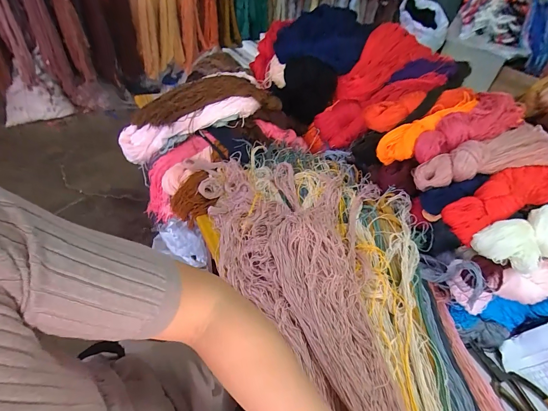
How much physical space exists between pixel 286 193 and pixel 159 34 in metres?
1.930

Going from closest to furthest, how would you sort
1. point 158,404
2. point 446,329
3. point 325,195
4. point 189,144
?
point 158,404
point 446,329
point 325,195
point 189,144

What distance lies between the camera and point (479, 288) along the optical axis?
456 mm

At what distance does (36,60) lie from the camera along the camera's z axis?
1992mm

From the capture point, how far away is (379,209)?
0.592m

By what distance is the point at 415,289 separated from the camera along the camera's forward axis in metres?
0.508

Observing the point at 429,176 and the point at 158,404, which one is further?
the point at 429,176

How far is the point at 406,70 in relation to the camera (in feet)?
2.336

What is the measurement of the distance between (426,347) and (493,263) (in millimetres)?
169

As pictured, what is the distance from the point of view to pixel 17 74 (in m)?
1.904

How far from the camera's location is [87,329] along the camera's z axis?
0.731 ft

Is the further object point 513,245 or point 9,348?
point 513,245

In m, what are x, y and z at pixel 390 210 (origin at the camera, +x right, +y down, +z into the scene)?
(0.235, 0.011, 0.586)

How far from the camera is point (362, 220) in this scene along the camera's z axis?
1.948 feet

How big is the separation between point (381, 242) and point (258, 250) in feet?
0.793

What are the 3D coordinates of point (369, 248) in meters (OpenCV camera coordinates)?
(0.185, 0.083, 0.562)

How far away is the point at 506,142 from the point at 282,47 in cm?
62.3

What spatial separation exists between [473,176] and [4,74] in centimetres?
263.2

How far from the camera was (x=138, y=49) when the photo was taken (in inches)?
86.66

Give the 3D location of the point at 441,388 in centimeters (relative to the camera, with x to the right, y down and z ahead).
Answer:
(23.7, 26.1, 41.1)

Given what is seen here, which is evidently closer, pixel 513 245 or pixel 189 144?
pixel 513 245

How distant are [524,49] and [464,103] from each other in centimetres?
190.4

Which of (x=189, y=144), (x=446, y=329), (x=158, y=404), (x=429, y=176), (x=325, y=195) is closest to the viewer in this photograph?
(x=158, y=404)
